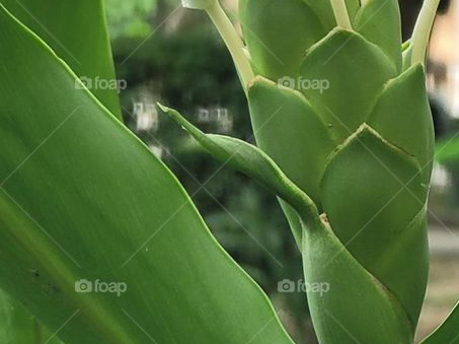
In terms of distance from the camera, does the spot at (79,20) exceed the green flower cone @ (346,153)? Yes
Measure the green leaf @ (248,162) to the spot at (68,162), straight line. About 5.1 centimeters
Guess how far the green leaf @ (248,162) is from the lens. About 52.6 centimeters
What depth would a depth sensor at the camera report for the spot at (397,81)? About 54.2 centimeters
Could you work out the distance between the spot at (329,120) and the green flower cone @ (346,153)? About 1.0 centimeters
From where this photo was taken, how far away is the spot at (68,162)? About 54.0 centimeters
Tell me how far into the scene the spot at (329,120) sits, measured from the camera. About 54.4 centimeters
